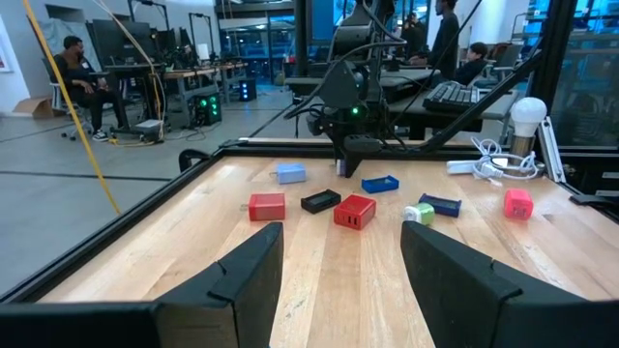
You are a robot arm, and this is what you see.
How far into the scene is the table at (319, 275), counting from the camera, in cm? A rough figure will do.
~37 centimetres
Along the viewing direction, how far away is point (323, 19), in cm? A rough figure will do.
~112 centimetres
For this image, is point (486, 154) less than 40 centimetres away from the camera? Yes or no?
no
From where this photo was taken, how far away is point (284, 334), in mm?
~294 millimetres
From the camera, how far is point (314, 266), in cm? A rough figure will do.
~39 centimetres
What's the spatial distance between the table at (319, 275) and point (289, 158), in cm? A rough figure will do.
~45 centimetres
